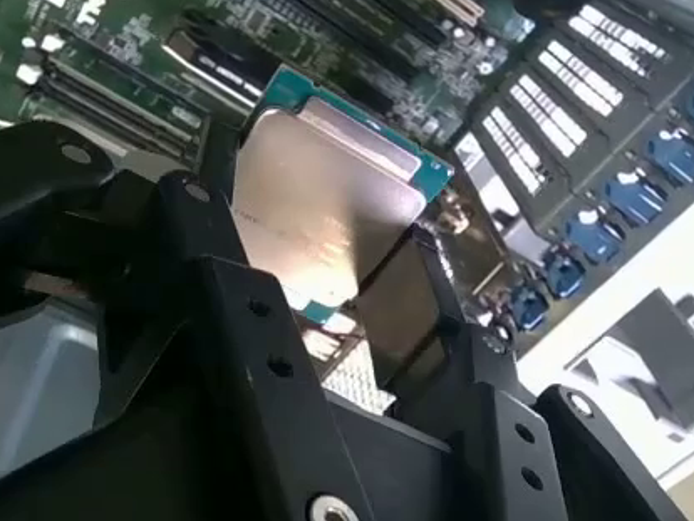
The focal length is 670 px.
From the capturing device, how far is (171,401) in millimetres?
78

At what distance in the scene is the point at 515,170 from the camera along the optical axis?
0.30 metres

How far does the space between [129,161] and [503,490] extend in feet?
0.27

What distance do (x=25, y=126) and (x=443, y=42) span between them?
0.871 feet

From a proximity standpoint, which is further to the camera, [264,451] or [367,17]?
[367,17]

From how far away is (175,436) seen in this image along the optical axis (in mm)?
73

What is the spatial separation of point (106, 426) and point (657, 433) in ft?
1.89

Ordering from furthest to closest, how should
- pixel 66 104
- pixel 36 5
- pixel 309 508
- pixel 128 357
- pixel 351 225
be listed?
pixel 66 104
pixel 36 5
pixel 351 225
pixel 128 357
pixel 309 508

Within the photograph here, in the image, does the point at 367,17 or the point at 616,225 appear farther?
the point at 367,17

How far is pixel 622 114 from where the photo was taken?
260 mm

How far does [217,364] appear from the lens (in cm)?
7.7

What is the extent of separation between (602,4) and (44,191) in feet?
0.93

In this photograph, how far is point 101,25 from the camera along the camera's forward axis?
1.019 ft

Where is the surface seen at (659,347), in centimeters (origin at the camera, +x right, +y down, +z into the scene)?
(16.9, 4.7, 37.5)

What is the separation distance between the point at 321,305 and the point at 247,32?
0.681 ft

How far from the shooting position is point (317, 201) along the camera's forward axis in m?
0.15

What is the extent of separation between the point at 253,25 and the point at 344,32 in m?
0.04

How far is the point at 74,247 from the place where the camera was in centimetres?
10.0

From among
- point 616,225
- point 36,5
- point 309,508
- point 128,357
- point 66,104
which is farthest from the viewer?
point 66,104

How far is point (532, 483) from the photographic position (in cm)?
8.9

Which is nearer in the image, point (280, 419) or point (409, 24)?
point (280, 419)

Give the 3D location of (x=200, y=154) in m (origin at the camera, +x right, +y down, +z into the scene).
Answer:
(-0.029, -0.021, 0.130)

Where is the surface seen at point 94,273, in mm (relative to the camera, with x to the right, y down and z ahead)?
(-41, 2, 104)
